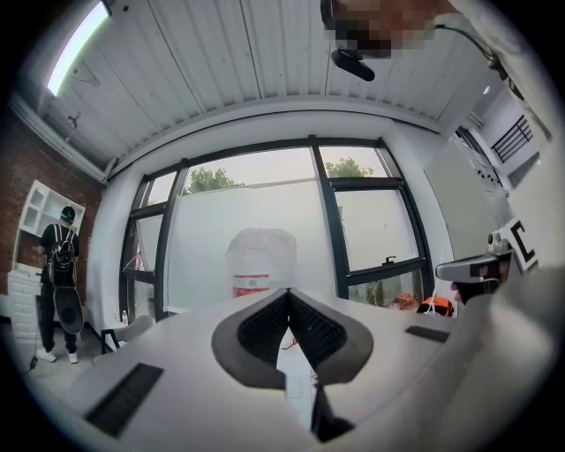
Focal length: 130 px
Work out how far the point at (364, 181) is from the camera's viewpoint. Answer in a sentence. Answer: The point at (364, 181) sits 114.9 cm from the camera.
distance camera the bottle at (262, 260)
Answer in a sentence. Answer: The camera depth at the bottle at (262, 260) is 41.1 cm.
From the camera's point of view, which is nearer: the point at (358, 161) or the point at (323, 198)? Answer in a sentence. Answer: Between the point at (358, 161) and the point at (323, 198), the one more in the foreground is the point at (323, 198).
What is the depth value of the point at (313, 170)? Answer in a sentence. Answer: The point at (313, 170) is at a depth of 132.0 cm.
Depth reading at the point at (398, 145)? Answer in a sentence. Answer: From where the picture was taken, the point at (398, 145) is about 113.5 cm away.
